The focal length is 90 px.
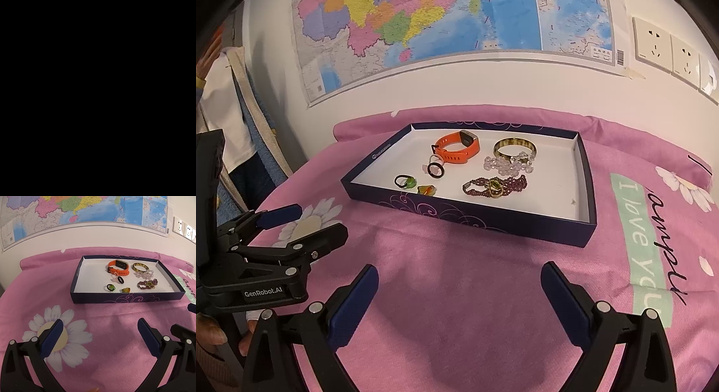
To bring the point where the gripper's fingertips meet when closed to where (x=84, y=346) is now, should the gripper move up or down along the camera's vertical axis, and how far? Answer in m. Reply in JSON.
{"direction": "down", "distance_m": 0.049}

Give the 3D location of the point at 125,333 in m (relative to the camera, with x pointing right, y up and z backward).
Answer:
(0.046, -0.068, -0.143)

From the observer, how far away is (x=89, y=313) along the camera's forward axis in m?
0.174

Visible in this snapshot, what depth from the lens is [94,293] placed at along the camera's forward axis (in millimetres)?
171

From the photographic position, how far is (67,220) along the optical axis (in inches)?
10.59

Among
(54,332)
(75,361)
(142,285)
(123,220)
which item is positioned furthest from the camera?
(123,220)

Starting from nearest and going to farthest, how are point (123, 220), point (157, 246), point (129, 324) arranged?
point (129, 324), point (123, 220), point (157, 246)

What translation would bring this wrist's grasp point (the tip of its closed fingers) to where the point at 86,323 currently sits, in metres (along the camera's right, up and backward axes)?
(-0.023, -0.019, -0.029)

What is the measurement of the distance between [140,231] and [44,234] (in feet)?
1.358

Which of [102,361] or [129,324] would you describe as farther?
[129,324]

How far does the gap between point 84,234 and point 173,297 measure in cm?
37.8

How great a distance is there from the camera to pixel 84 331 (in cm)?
14.9

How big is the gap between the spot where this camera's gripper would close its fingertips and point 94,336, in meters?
0.039

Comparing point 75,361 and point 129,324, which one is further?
point 129,324

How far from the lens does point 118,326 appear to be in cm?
15.4

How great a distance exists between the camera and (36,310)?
174 millimetres

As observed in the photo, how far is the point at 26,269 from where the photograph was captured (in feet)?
1.187

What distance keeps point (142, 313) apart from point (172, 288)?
16.0 centimetres

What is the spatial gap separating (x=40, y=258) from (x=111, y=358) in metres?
0.456

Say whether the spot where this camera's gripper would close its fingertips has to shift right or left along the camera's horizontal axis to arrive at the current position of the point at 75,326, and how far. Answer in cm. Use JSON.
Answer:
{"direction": "left", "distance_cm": 4.2}

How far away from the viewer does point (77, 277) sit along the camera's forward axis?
0.724ft

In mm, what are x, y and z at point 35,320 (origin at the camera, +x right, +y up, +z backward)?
(-131, -55, -157)

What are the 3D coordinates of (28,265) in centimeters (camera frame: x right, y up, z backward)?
(-35.5, 14.2, -35.4)

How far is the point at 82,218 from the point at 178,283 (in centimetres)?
40.7

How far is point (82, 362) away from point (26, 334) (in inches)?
4.93

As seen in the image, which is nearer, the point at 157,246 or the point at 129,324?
the point at 129,324

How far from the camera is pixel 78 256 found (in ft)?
1.165
